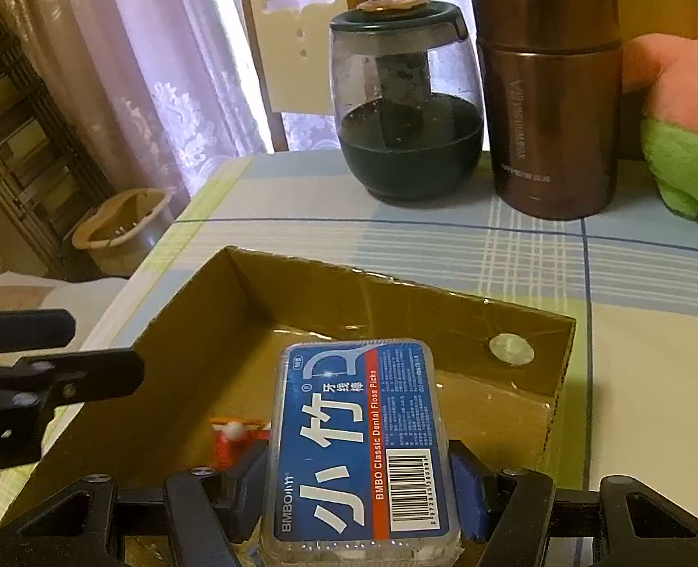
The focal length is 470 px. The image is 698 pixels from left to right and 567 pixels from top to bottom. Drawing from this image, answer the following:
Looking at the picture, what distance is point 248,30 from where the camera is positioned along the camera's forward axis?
1.10 meters

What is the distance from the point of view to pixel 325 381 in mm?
140

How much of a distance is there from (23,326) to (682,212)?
449 mm

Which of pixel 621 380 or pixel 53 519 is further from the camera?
pixel 621 380

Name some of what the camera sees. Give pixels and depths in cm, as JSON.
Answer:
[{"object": "open cardboard box", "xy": [398, 284], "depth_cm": 24.5}, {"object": "pale round sticker", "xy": [511, 349], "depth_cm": 23.3}, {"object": "small red packet", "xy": [232, 437], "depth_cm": 22.6}, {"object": "blue label", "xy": [360, 443], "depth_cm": 12.1}]

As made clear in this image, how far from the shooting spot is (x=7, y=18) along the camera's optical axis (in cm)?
138.1

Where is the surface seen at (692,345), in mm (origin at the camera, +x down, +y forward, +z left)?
(33, 240, -214)

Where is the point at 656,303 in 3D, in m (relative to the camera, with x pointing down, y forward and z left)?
(0.008, 0.271, -0.204)

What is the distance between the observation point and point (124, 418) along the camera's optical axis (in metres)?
0.24

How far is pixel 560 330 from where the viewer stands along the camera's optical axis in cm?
20.9

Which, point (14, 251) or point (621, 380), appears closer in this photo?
point (621, 380)

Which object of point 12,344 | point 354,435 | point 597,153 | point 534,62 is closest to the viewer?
point 354,435

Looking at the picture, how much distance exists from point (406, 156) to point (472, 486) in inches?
12.17

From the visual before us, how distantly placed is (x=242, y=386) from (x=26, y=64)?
207.1 centimetres

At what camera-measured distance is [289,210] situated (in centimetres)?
43.7

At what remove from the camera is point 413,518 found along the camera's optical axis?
4.06 inches

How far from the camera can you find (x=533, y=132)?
32.3 centimetres

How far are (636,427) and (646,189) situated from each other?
0.24 metres
